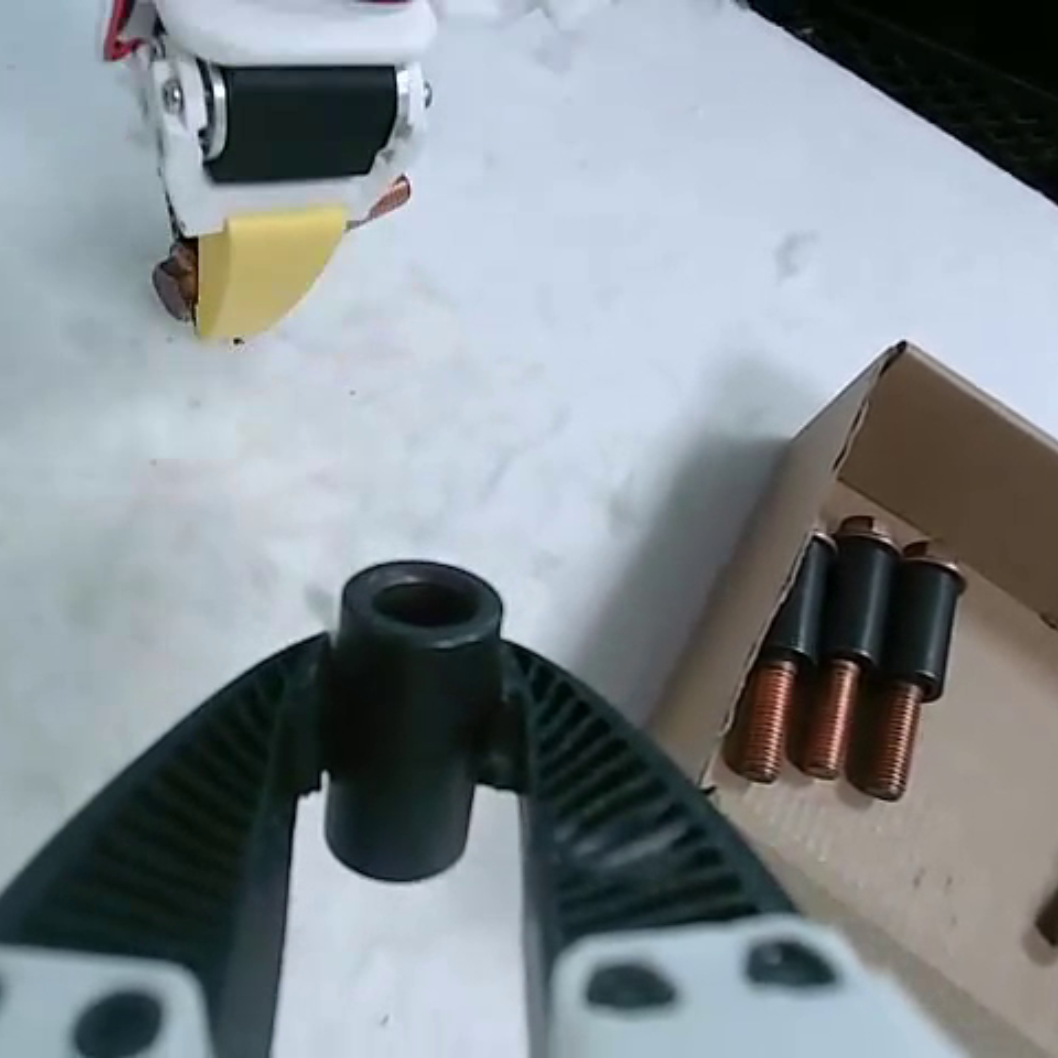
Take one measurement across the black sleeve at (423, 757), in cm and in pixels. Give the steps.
Actual span ≈ 4.2 cm
Edges: (423, 560), (423, 878)
Apparent span = 878 - 560 = 318 px
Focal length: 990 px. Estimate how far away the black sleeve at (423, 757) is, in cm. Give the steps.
Depth = focal length * actual span / apparent span = 990 * 4.2 / 318 = 13.1 cm
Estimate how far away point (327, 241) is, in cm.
19.5
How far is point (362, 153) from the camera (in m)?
0.178
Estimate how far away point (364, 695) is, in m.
0.122
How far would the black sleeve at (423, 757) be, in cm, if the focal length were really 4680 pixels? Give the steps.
Depth = focal length * actual span / apparent span = 4680 * 4.2 / 318 = 61.8 cm
